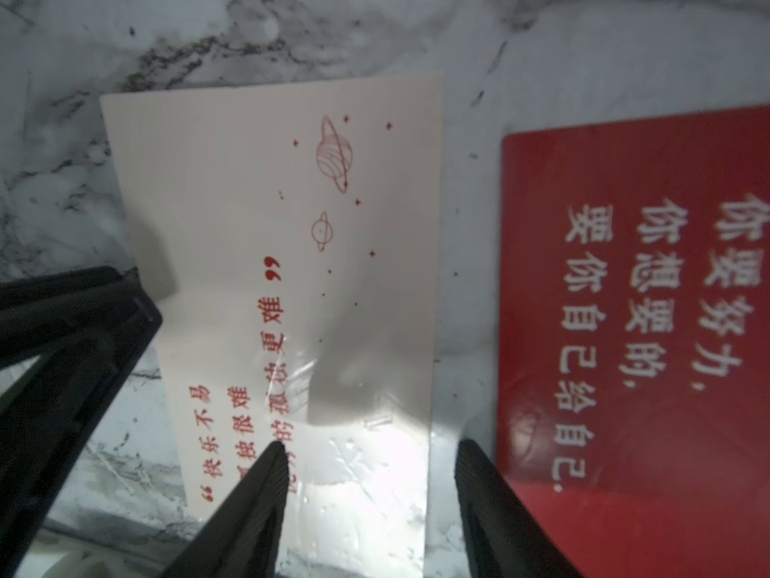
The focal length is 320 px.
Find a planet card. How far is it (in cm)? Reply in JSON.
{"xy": [282, 240], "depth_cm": 9.4}
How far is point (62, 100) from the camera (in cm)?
10.0
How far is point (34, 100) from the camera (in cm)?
10.2
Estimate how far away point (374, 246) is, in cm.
8.8
